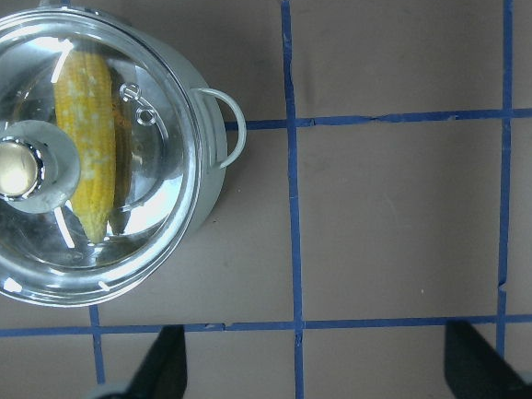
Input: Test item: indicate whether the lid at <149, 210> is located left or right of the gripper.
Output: Left.
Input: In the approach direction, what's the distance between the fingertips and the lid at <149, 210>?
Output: Approx. 28.1cm.
